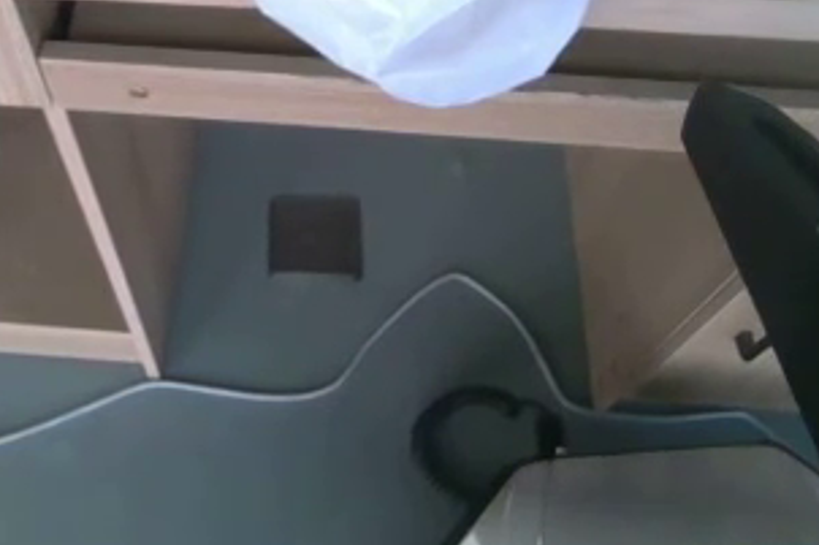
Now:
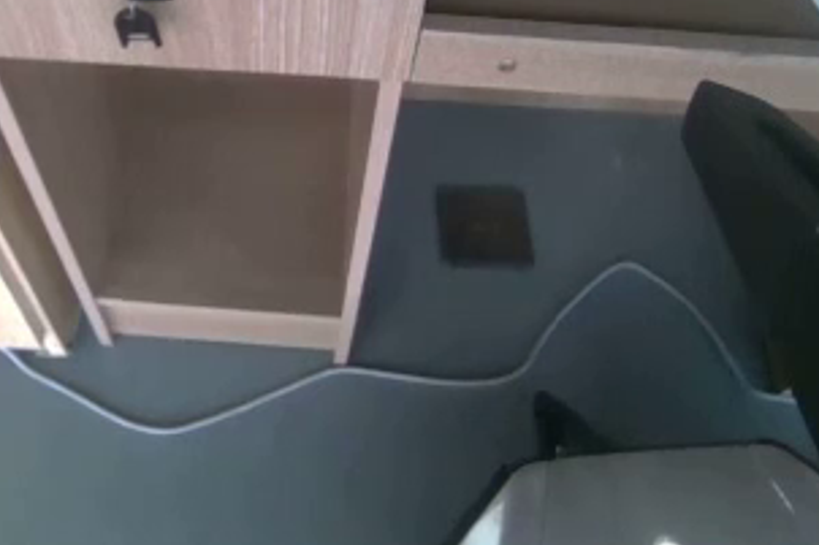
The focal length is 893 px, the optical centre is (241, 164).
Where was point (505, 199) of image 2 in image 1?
[342, 209]
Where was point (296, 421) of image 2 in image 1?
[104, 434]
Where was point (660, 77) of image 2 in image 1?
[293, 103]
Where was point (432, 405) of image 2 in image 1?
[242, 419]
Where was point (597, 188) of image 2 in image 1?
[435, 199]
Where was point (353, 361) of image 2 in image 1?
[167, 375]
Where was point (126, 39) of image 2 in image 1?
out of view
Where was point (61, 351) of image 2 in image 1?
out of view
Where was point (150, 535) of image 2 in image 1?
out of view
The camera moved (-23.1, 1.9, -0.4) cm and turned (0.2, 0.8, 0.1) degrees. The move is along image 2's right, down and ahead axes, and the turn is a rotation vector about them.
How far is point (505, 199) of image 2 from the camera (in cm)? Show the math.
Match in image 1: (342, 209)
Lens distortion: small
With the camera's turn undone = (342, 209) rotated by (-0.2, -0.8, -0.1) degrees = (329, 212)
Disparity in x = 329 - 505 = -176 px
Pixels from centre = 329 - 241 = 88 px
Depth = (focal length × move right - pixels from centre × move ahead) / disparity = (893 × (-23.1) - 88 × (-0.4)) / (-176) = (-20628.3 - (-35.2)) / (-176) = -20593.1 / (-176) = 117.0 cm
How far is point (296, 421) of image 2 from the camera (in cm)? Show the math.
Match in image 1: (104, 434)
Lens distortion: small
With the camera's turn undone = (104, 434) rotated by (-0.2, -0.8, -0.1) degrees = (92, 438)
Disparity in x = 92 - 296 = -204 px
Pixels from centre = 92 - 241 = -149 px
Depth = (focal length × move right - pixels from centre × move ahead) / disparity = (893 × (-23.1) - (-149) × (-0.4)) / (-204) = (-20628.3 - 59.6) / (-204) = -20687.9 / (-204) = 101.4 cm
